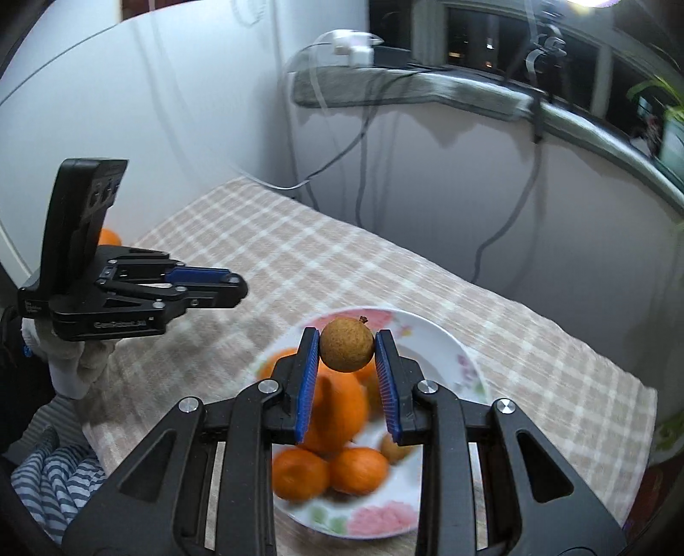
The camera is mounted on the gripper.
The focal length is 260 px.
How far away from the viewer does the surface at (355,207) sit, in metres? I'd estimate 0.555 m.
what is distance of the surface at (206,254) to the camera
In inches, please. Its depth is about 12.8 in.
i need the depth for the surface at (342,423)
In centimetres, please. 13.3 cm, roughly.
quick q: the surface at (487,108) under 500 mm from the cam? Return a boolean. True
